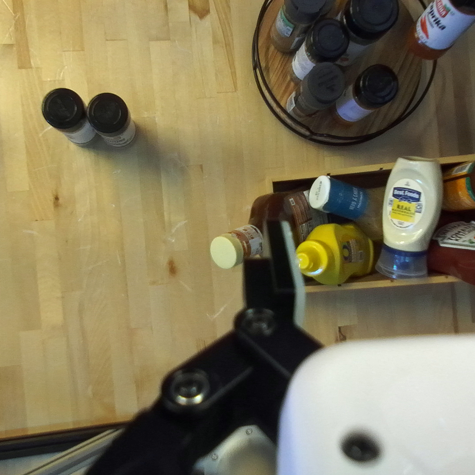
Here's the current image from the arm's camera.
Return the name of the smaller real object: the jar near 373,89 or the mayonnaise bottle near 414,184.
jar
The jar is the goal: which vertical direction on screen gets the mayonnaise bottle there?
up
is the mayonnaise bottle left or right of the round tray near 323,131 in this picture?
right
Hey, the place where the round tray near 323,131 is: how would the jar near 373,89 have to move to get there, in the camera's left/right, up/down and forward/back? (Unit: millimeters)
left: 33; down: 23; forward: 106
